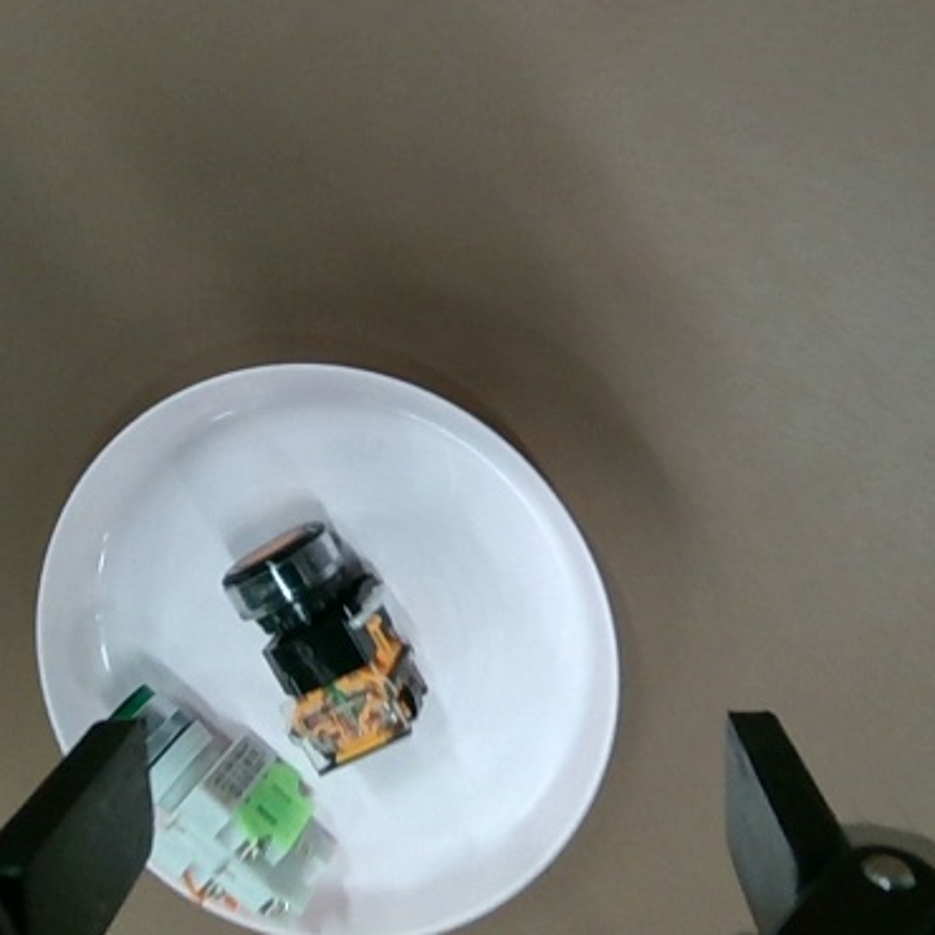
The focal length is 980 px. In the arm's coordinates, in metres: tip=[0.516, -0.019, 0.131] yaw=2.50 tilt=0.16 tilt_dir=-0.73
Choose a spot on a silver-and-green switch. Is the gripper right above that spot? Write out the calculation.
Silver-and-green switch: at (231, 817)
Spot straight below the gripper: (531, 530)
Gap right in the picture ≈ -0.090 m
Gap up in the picture ≈ -0.086 m
Picture right, in the arm's axes = (cos(yaw), sin(yaw)) = (cos(2.50), sin(2.50)) = (-0.801, 0.598)
Picture up, in the arm's axes = (-sin(yaw), cos(yaw)) = (-0.598, -0.801)
Move = gap right × picture right + gap up × picture up = -0.090 × (-0.801, 0.598) + (-0.086) × (-0.598, -0.801) = (0.124, 0.015) m
New position = tip + move = (0.516, -0.019) + (0.124, 0.015) = (0.640, -0.004) m
Length of the move = √(0.124² + 0.015²) = 0.125 m
Lined up (within 0.02 m)? 0.125 ≥ 0.02, so no
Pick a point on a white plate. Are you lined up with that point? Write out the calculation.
White plate: at (496, 547)
Spot straight below the gripper: (531, 530)
Gap right in the picture ≈ -0.012 m
Gap up in the picture ≈ -0.006 m
Picture right, in the arm's axes = (cos(yaw), sin(yaw)) = (cos(2.50), sin(2.50)) = (-0.801, 0.598)
Picture up, in the arm's axes = (-sin(yaw), cos(yaw)) = (-0.598, -0.801)
Move = gap right × picture right + gap up × picture up = -0.012 × (-0.801, 0.598) + (-0.006) × (-0.598, -0.801) = (0.013, -0.002) m
New position = tip + move = (0.516, -0.019) + (0.013, -0.002) = (0.529, -0.021) m
Length of the move = √(0.013² + (-0.002)²) = 0.013 m
Lined up (within 0.02 m)? 0.013 < 0.02, so yes
